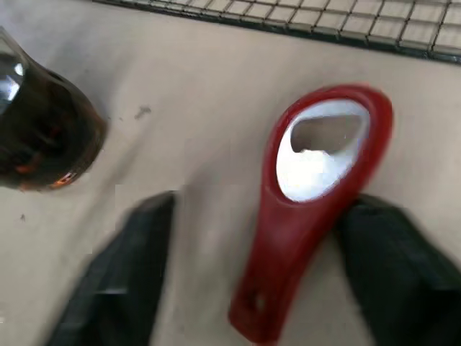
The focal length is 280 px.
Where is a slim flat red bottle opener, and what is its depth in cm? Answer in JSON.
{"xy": [310, 194], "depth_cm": 8.5}
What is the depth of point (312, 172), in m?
0.09
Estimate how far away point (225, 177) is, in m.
0.11
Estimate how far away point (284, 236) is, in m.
0.08
